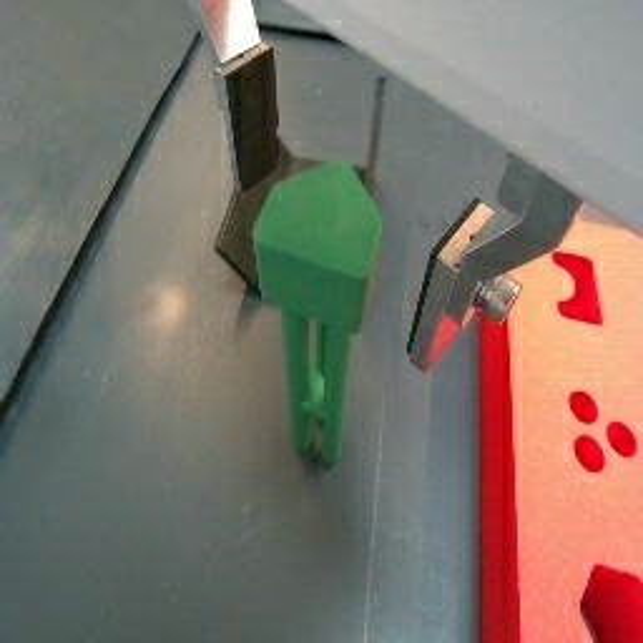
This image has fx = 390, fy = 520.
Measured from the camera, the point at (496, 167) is 36.8 cm away.
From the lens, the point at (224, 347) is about 28.5 cm away.
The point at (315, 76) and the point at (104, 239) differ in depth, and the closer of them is the point at (104, 239).
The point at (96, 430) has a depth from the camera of 25.8 cm.
